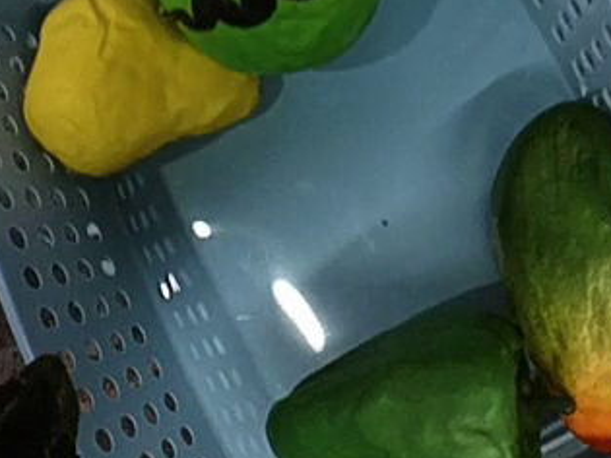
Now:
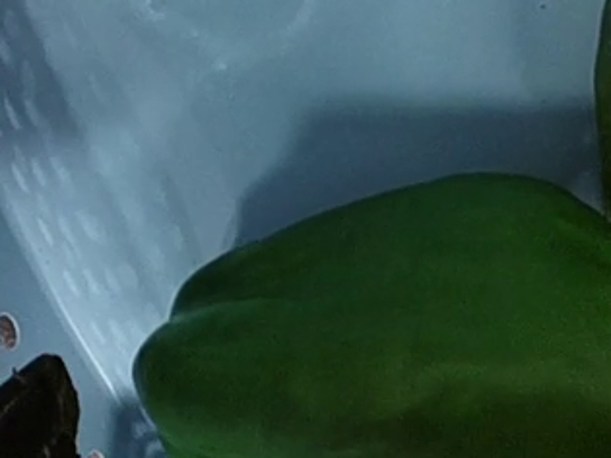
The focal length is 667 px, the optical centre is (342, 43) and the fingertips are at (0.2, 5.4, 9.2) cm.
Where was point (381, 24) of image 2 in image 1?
[388, 243]
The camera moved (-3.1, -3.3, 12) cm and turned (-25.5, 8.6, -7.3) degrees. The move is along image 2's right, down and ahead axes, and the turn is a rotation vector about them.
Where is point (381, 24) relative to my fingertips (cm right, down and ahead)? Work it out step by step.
Same point in image 1: (388, 243)
Lens distortion: small
Without the rotation = (388, 243) rotated by (25.5, -8.6, 7.3) degrees = (280, -62)
Parallax in x = 280 − 381 = -101 px
Pixels from centre = 280 − 342 = -62 px
Depth = (focal length × move right − pixels from centre × move ahead) ÷ parallax = (667 × (-3.1) − (-62) × 12) ÷ (-101) = (-2067.7 − (-744)) ÷ (-101) = -1323.7 ÷ (-101) = 13.1 cm
Right of the camera = (x − centre x) × depth ÷ focal length = (381 − 342) × 13.1 ÷ 667 = 0.8 cm
Down from the camera = (y − centre y) × depth ÷ focal length = (24 − 43) × 13.1 ÷ 667 = -0.4 cm
From the fingertips = (right, down, depth) − fingertips = (0.8, -0.4, 13.1) − (0.2, 5.4, 9.2) = (0.6, -5.8, 3.9) cm
Between the fingers? no
